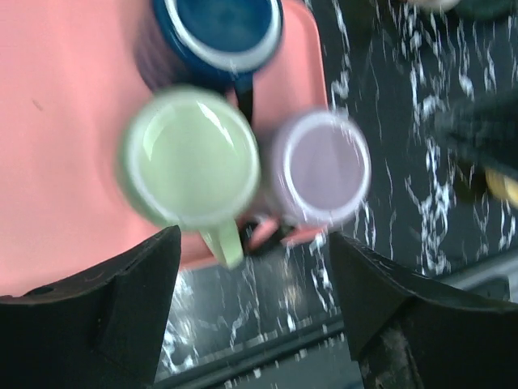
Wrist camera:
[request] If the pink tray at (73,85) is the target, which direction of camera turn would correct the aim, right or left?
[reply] left
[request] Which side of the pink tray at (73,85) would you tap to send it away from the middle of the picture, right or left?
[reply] right
